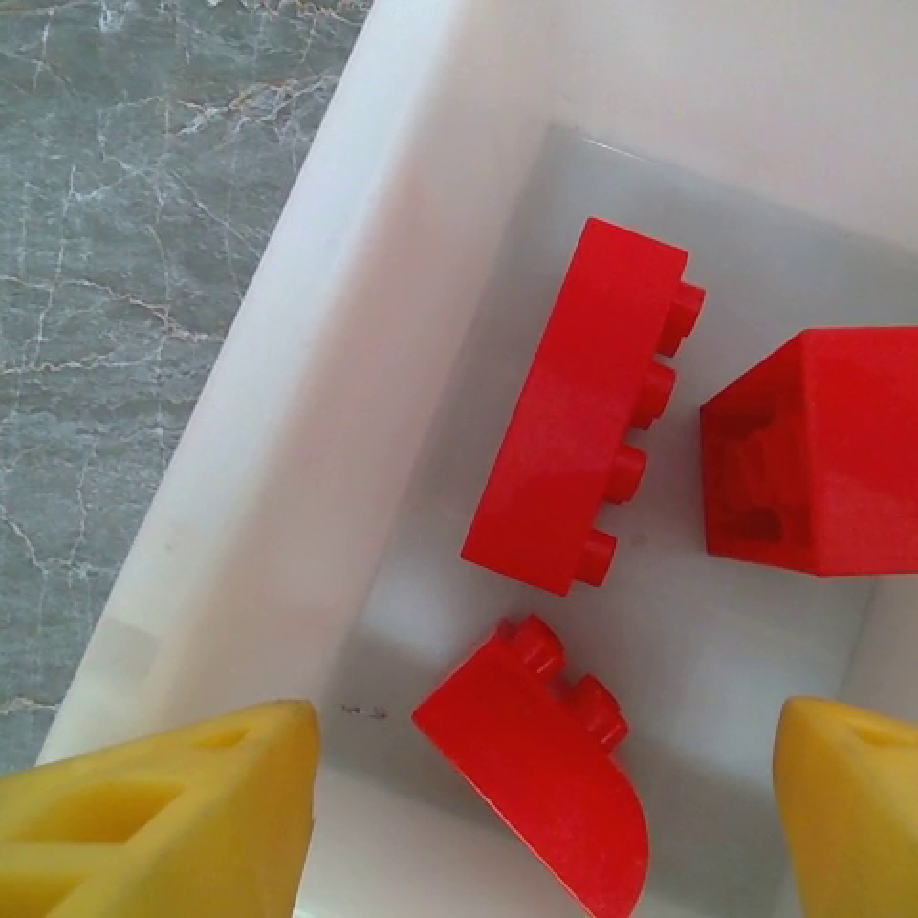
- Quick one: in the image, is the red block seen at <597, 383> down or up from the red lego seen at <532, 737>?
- Up.
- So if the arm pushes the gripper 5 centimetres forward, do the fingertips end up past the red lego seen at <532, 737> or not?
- Yep.
